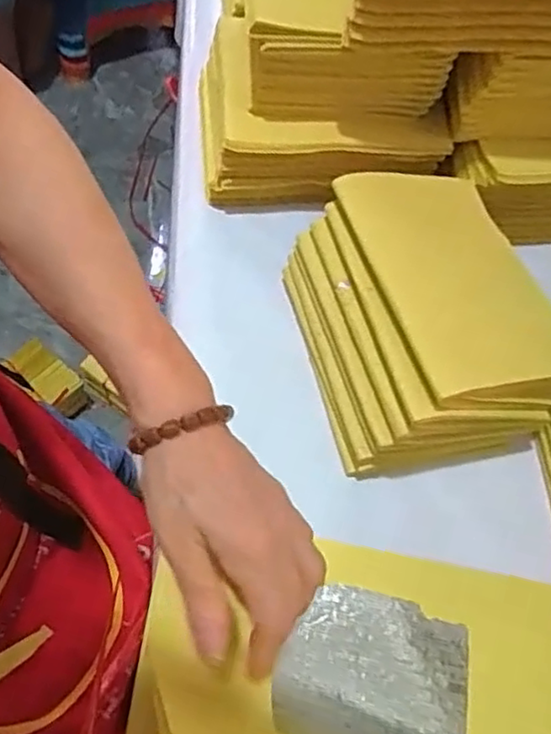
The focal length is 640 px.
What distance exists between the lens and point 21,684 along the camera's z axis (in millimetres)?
403

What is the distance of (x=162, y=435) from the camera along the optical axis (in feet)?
0.963

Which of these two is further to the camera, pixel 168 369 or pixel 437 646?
pixel 437 646

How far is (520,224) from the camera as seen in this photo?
0.529m

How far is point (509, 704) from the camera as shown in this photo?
0.351m

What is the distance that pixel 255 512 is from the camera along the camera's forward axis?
0.982 feet

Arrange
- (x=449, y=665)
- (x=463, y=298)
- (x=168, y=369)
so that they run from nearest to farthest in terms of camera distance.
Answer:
(x=168, y=369)
(x=449, y=665)
(x=463, y=298)

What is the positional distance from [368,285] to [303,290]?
0.221ft

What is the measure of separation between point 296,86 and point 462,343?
202 millimetres

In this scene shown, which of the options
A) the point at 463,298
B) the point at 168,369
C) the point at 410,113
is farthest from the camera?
the point at 410,113

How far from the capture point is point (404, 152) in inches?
18.96

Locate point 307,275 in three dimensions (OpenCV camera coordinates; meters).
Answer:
(0.017, -0.060, 0.455)

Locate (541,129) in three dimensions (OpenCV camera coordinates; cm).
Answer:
(17.0, -15.4, 47.9)

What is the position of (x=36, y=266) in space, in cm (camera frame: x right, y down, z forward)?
(-12.4, -5.0, 31.6)

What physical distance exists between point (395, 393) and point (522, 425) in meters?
0.100

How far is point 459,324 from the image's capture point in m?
0.396

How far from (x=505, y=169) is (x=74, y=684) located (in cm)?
46.5

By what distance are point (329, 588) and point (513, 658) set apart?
0.103m

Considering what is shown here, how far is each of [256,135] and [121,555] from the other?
329 millimetres

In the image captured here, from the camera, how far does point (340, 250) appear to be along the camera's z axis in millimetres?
420

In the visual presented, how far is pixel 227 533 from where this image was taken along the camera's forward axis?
28.3 cm

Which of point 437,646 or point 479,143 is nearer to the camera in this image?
point 437,646

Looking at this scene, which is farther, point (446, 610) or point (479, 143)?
point (479, 143)
